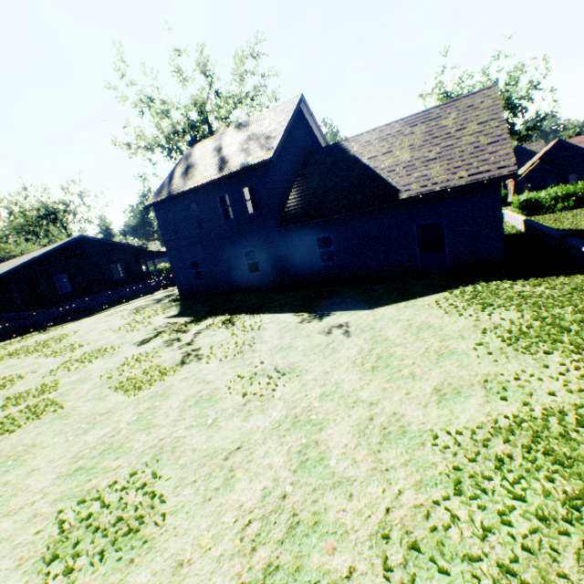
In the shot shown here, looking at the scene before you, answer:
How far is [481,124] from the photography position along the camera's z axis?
42.5ft

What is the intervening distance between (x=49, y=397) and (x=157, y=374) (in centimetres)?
322

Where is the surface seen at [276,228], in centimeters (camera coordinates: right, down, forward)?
(-90, -358, 1648)

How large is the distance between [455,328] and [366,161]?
11563mm

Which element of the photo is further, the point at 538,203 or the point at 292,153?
the point at 538,203

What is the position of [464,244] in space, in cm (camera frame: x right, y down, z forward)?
(725, -201, 1223)

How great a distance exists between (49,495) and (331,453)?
4363 mm

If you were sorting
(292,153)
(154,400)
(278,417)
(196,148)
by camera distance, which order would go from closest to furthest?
1. (278,417)
2. (154,400)
3. (292,153)
4. (196,148)

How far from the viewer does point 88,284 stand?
27641 mm

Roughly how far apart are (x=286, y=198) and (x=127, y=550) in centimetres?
1618

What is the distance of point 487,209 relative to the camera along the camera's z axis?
1152cm

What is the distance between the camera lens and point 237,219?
1761 cm

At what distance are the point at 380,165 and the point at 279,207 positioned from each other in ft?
18.6

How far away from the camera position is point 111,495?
4203 millimetres

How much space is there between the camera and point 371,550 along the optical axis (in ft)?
9.27

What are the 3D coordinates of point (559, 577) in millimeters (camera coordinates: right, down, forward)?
(2159, 2298, 2354)

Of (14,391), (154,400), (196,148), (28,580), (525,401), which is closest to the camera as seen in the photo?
(28,580)

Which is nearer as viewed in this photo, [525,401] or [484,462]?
[484,462]

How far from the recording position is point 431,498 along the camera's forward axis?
320 centimetres

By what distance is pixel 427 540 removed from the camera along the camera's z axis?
2811 mm

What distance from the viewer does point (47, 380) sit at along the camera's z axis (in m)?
9.72

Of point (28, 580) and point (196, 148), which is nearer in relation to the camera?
point (28, 580)

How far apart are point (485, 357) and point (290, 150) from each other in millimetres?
16188
